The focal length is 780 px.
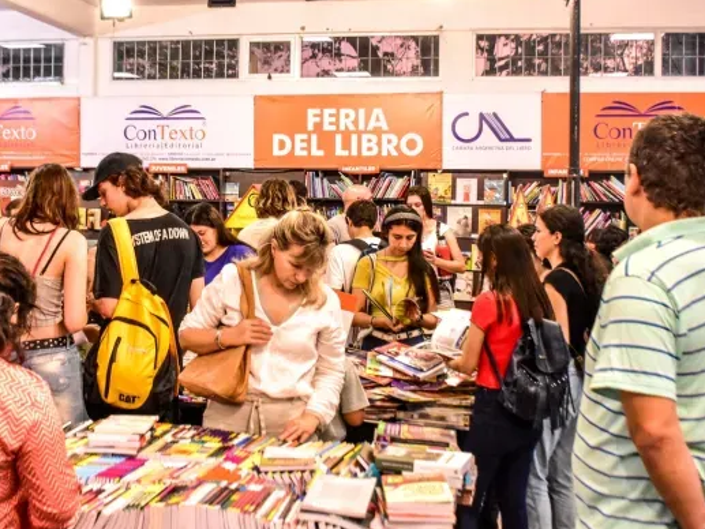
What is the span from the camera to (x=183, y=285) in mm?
3414

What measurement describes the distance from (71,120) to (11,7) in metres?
1.53

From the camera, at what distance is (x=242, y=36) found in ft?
31.8

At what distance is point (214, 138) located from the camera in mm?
9063

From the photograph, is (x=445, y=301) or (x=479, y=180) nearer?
(x=445, y=301)

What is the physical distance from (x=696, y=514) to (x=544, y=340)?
67.7 inches

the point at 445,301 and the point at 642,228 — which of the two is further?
the point at 445,301

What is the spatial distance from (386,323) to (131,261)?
1.61 meters

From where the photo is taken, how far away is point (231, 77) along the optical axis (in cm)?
977

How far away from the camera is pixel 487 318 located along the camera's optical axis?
3262mm

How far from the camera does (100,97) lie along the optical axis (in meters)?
9.36

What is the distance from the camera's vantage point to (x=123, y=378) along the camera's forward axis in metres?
2.92

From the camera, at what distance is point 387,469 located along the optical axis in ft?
7.47

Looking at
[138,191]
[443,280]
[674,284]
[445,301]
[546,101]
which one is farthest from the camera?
[546,101]

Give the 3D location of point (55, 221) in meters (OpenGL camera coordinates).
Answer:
(-1.15, 0.17, -2.93)

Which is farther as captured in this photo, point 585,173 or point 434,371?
point 585,173

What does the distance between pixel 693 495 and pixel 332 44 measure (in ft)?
28.7

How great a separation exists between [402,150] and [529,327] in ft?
19.3

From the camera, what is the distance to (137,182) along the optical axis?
3.29m

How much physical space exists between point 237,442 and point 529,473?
1573 mm

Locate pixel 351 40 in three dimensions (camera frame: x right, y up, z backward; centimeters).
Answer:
(-2, 279, -961)

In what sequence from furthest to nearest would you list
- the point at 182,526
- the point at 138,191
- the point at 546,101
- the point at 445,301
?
the point at 546,101 > the point at 445,301 > the point at 138,191 > the point at 182,526

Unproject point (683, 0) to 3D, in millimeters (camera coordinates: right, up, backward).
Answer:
(3858, 3089, -9284)
